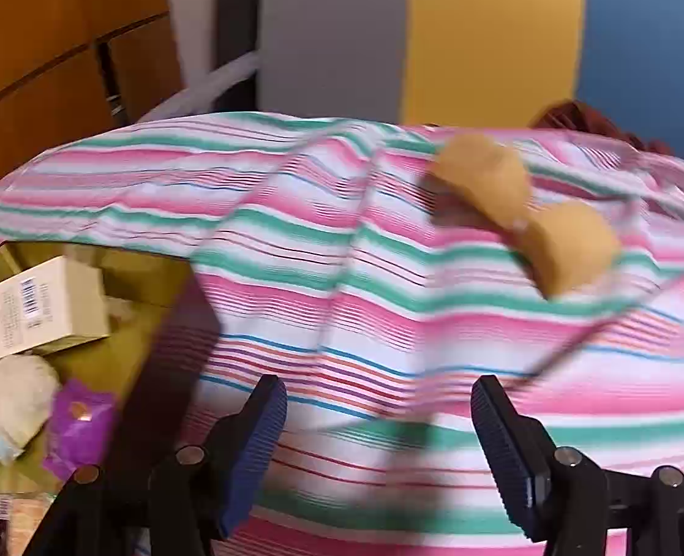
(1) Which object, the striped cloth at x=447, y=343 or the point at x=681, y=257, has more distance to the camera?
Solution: the point at x=681, y=257
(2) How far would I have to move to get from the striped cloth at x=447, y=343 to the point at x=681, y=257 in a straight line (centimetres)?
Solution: about 26.3 cm
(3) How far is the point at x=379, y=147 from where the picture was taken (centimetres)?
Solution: about 34.7 cm
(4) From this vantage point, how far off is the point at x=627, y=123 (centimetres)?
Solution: about 61.3 cm
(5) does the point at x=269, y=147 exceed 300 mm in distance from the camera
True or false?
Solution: true
